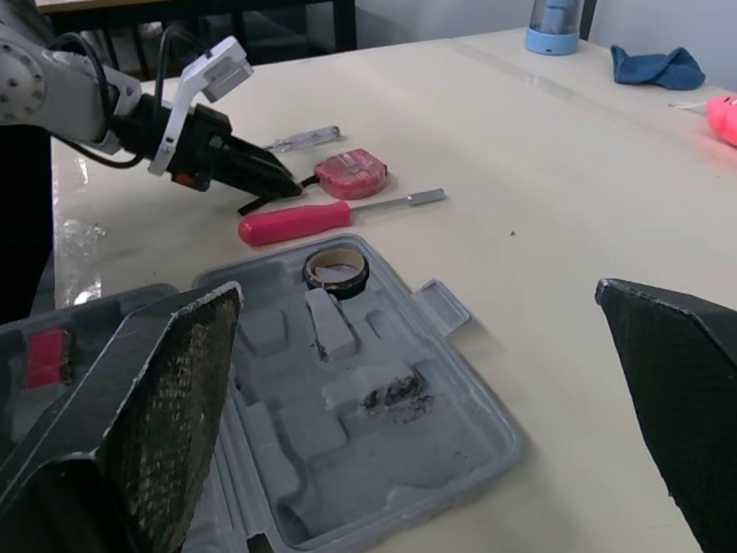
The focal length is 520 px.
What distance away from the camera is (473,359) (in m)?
0.296

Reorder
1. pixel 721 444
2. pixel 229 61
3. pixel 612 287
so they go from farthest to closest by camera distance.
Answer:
pixel 229 61
pixel 612 287
pixel 721 444

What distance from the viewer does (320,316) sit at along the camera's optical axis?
31.2 centimetres

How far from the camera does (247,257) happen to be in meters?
0.380

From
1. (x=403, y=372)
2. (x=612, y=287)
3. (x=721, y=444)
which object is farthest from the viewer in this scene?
(x=403, y=372)

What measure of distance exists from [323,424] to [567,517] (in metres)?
0.115

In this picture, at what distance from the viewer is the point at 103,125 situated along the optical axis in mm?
371

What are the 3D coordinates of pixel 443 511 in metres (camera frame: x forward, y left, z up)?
(0.225, -0.032, -0.100)

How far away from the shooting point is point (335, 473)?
0.234 m

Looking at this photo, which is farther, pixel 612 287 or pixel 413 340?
pixel 413 340

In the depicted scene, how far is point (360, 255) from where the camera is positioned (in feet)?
1.166

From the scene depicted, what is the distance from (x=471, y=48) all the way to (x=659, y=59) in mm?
269

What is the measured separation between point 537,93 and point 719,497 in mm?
657

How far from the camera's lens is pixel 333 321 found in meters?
0.308

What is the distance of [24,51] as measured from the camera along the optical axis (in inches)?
12.59

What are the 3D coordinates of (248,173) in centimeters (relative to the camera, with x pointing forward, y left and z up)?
(42.0, 9.6, 8.2)

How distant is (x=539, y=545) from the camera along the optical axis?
0.214 metres

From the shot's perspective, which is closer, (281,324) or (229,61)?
(281,324)

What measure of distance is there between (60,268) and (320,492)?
266 millimetres

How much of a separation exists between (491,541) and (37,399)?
0.226 meters

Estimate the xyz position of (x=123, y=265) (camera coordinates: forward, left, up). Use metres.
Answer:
(0.374, 0.175, 0.008)

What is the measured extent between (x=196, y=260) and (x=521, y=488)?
26.2 cm

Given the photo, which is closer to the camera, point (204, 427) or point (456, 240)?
point (204, 427)
